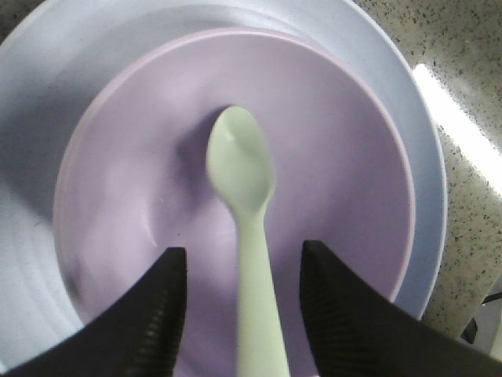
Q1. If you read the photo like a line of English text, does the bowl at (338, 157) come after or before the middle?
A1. after

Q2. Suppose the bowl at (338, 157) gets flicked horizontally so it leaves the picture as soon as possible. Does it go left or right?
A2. right

